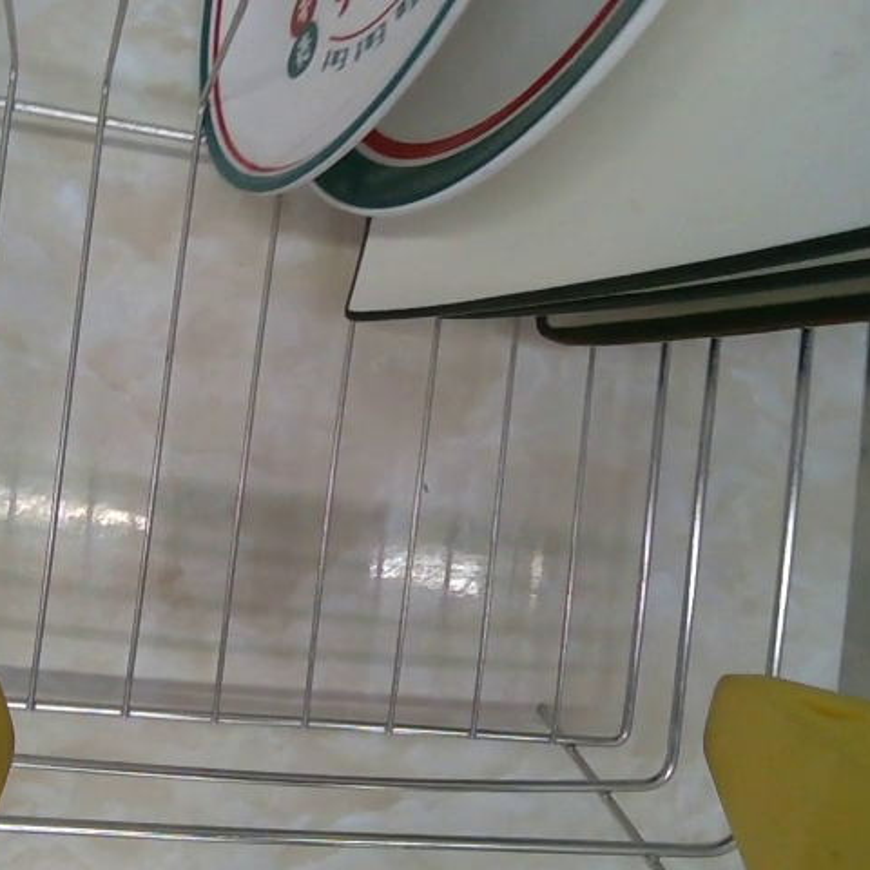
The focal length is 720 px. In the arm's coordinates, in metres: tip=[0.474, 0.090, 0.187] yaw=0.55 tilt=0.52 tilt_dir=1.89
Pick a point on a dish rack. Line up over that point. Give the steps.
Dish rack: at (477, 570)
Going straight down, the gripper lands at: (295, 561)
Error right in the picture ≈ 0.071 m
Error up in the picture ≈ -0.005 m
Picture right, in the arm's axes = (cos(yaw), sin(yaw)) = (cos(0.55), sin(0.55)) = (0.853, 0.523)
Picture up, in the arm's axes = (-sin(yaw), cos(yaw)) = (-0.523, 0.853)
Move = error right × picture right + error up × picture up = 0.071 × (0.853, 0.523) + (-0.005) × (-0.523, 0.853) = (0.063, 0.033) m
Goal = tip + move = (0.474, 0.090) + (0.063, 0.033) = (0.537, 0.123) m
Distance to move = √(0.063² + 0.033²) = 0.071 m
Already lined up (within 0.02 m)? 0.071 ≥ 0.02, so no
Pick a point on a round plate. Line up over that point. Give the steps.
Round plate: at (312, 71)
Going straight down, the gripper lands at: (295, 561)
Error right in the picture ≈ 0.001 m
Error up in the picture ≈ 0.146 m
Picture right, in the arm's axes = (cos(yaw), sin(yaw)) = (cos(0.55), sin(0.55)) = (0.853, 0.523)
Picture up, in the arm's axes = (-sin(yaw), cos(yaw)) = (-0.523, 0.853)
Move = error right × picture right + error up × picture up = 0.001 × (0.853, 0.523) + 0.146 × (-0.523, 0.853) = (-0.076, 0.125) m
Goal = tip + move = (0.474, 0.090) + (-0.076, 0.125) = (0.398, 0.215) m
Distance to move = √((-0.076)² + 0.125²) = 0.146 m
Already lined up (within 0.02 m)? 0.146 ≥ 0.02, so no
